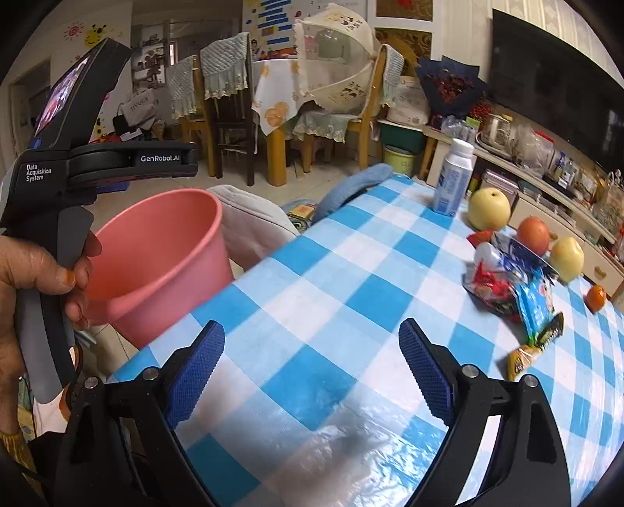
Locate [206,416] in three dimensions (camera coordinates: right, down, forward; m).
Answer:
(-0.082, 0.122, 0.142)

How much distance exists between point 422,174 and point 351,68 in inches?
31.01

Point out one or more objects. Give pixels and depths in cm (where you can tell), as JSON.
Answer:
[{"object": "yellow packet", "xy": [523, 361]}, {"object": "pink bin", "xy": [164, 254], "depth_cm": 33.2}, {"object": "fruit", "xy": [532, 234]}, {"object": "blue-checked tablecloth", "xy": [332, 312], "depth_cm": 22.5}]

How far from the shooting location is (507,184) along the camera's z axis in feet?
3.04

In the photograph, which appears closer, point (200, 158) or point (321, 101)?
point (321, 101)

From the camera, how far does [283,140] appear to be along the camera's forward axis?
4.143ft

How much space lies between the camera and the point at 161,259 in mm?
331

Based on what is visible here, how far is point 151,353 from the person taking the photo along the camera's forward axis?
6.87 inches

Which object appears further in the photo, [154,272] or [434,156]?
[434,156]

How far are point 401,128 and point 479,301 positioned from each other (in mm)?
1370

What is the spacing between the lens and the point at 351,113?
121.2cm

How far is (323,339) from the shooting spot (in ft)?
0.67

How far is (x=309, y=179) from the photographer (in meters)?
1.51

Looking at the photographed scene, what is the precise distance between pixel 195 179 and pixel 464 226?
1.72m

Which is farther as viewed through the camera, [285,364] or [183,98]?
[183,98]

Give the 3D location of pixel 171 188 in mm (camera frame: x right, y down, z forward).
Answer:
(-1037, -505, 1476)

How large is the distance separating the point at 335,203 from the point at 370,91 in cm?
105.4

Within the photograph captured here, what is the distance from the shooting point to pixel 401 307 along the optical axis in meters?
0.23
